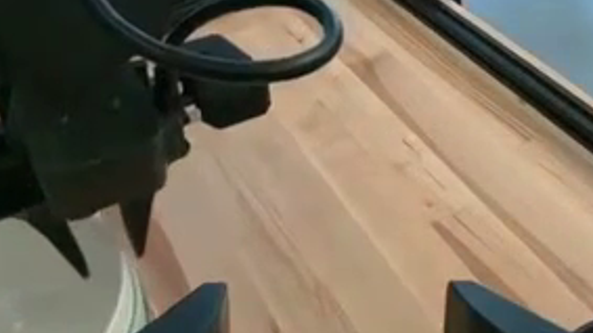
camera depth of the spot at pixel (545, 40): 82 inches
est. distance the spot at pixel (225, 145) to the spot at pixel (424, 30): 9 inches
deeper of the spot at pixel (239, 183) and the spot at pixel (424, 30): the spot at pixel (424, 30)
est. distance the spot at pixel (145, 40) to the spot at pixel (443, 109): 16 inches
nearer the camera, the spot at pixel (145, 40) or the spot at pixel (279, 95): the spot at pixel (145, 40)
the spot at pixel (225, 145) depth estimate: 24 inches
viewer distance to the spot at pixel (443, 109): 24 inches
